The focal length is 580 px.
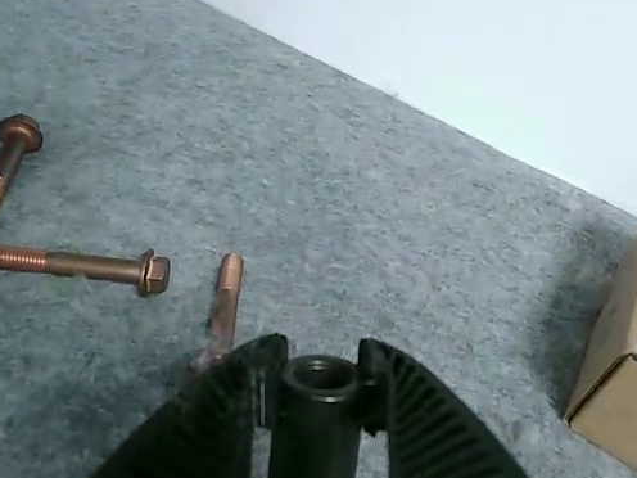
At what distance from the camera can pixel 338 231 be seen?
1.026 feet

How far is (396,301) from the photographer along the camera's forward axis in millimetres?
281

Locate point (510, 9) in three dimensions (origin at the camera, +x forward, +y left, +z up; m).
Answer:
(0.390, -0.131, 0.156)

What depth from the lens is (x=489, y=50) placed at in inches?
16.08

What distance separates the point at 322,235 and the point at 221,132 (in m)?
0.10

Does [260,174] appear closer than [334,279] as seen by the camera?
No

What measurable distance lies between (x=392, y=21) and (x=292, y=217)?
0.21 meters

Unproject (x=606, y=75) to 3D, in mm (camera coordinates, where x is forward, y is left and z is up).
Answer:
(377, -192, 109)

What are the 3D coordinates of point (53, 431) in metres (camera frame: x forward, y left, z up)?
(0.198, 0.087, -0.063)

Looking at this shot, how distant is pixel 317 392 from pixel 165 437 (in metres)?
0.03

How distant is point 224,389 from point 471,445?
42 millimetres

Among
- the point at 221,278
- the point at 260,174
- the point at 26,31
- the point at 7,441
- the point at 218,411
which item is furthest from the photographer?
the point at 26,31

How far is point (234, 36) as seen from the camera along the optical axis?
1.548 ft

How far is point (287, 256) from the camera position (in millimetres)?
288

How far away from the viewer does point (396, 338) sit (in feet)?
0.86

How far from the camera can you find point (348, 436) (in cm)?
11.1

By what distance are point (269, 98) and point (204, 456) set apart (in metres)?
0.35

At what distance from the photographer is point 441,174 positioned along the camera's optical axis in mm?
385

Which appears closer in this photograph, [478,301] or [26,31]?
[478,301]

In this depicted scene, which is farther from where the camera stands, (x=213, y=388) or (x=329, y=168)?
(x=329, y=168)

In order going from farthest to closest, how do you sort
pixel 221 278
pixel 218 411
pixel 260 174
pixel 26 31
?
pixel 26 31 > pixel 260 174 > pixel 221 278 > pixel 218 411

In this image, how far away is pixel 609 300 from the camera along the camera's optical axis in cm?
30.2

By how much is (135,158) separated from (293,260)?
0.11 m
